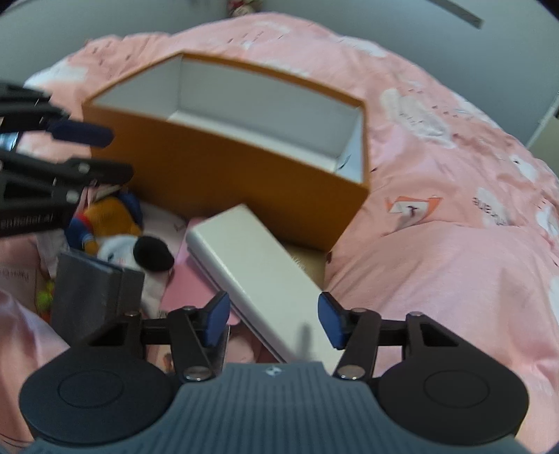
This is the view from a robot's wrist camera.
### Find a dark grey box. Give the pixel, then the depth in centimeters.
(87, 296), 13.7 centimeters

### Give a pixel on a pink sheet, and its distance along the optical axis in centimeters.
(188, 279), 21.5 centimeters

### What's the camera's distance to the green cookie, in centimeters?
green cookie not found

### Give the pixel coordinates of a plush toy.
(111, 227)

